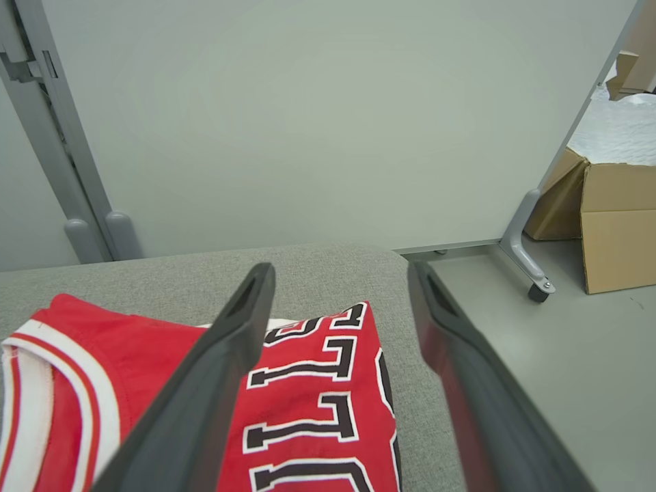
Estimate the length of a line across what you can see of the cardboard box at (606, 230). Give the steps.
True span ≈ 36.3 cm
Edges: (598, 292), (616, 163)
Span in pixels = √((616 − 598)² + (292 − 163)²) = 130 px
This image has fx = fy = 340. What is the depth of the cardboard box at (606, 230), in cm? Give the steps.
Distance from the camera = focal length × true span / span in pixels = 340 × 36.3 / 130 = 94.9 cm
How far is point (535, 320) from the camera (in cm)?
85.5
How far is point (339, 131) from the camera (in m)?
0.565
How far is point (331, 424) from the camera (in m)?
0.170
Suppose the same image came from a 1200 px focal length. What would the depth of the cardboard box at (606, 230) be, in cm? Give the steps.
Distance from the camera = focal length × true span / span in pixels = 1200 × 36.3 / 130 = 335.1 cm
